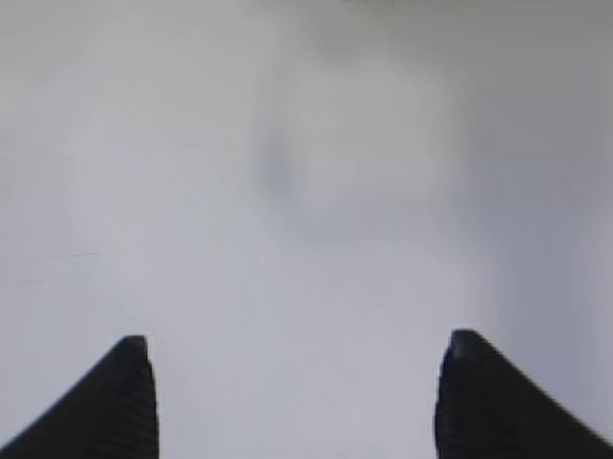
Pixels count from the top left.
[request] I'd like the distance from the camera to point column 327, row 415. (in inches) Round it.
[reply] About 14 inches
[request] Tell me how far it is between point column 128, row 44 and point column 509, row 378. (in inches) Round it.
[reply] About 12 inches
[request] From the camera, how far is point column 582, row 134 in inches? Round it.
[reply] About 13 inches
[request] does point column 509, row 378 sit further than 2 inches away from the lens
[reply] Yes
[request] What's the depth to point column 522, row 116 in inches? Round it.
[reply] About 13 inches
[request] Please tell me the depth of point column 237, row 225 as seen from the camera. (in inches) Round it.
[reply] About 14 inches
[request] What's the length of the vector from point column 327, row 415 to point column 582, row 134 in inches? Round it.
[reply] About 7 inches
